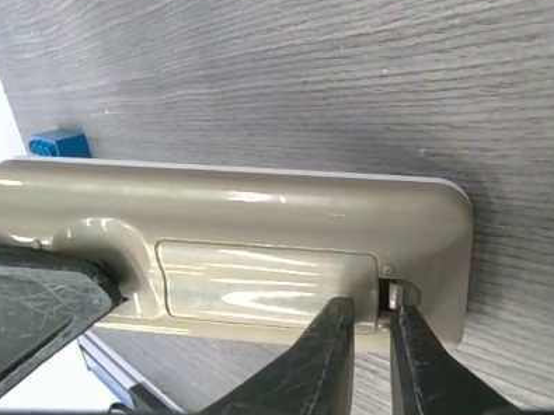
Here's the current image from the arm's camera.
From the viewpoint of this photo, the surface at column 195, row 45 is 25.2 centimetres away.
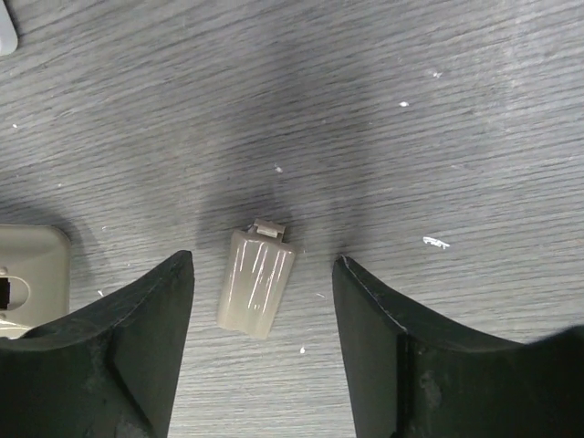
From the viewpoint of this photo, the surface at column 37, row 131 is 14.0 centimetres away.
